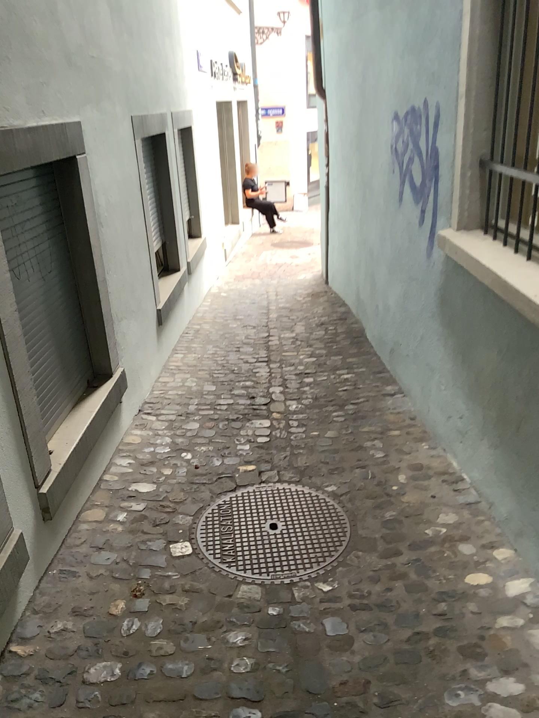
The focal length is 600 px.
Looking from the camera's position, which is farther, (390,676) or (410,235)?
(410,235)

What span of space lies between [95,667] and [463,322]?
2115 millimetres

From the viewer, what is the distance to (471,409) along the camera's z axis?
9.11 feet

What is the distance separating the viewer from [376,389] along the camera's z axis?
3930 millimetres

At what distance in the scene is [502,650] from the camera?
1.92 metres

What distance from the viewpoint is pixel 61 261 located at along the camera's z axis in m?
2.88

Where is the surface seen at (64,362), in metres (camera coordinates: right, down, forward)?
(-0.96, 0.05, 2.82)

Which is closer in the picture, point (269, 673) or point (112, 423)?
point (269, 673)

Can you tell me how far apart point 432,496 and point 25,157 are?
2261 millimetres

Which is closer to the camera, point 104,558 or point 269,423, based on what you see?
point 104,558

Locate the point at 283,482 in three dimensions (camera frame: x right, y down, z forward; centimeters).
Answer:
(8, 66, 301)

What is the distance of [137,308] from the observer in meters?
3.85

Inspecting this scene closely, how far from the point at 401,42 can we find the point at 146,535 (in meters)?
3.12

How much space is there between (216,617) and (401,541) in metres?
0.83

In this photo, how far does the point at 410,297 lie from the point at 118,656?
2.61 m

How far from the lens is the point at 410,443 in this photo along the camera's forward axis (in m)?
3.24

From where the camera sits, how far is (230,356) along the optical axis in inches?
184

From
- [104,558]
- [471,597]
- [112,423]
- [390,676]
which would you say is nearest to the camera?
[390,676]

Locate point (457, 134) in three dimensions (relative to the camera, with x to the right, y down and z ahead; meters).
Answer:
(0.87, -1.00, 2.75)

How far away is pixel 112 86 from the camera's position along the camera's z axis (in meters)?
3.42

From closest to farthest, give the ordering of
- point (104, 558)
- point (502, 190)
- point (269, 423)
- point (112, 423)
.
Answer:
1. point (104, 558)
2. point (502, 190)
3. point (112, 423)
4. point (269, 423)

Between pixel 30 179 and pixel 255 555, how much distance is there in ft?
6.03

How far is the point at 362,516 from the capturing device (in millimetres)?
2686
